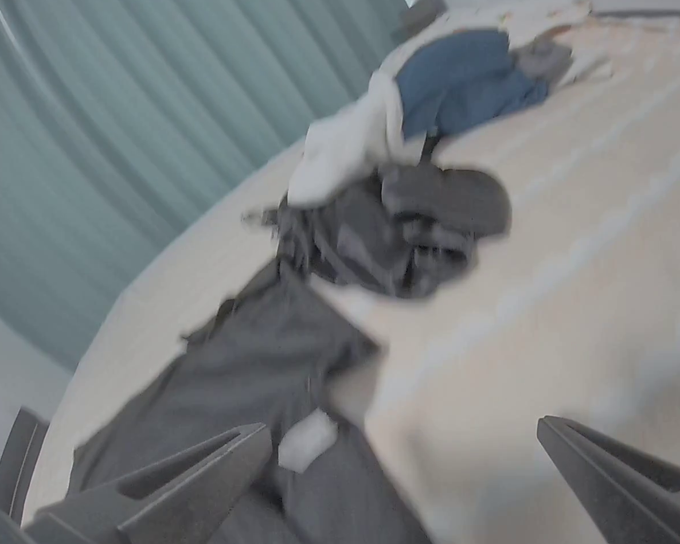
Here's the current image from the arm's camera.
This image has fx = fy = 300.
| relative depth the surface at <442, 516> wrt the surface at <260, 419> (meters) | -0.087 |
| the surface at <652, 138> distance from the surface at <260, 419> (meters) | 0.370 |
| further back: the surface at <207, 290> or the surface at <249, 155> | surface at <249, 155> |
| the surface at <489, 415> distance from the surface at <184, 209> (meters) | 1.746 |
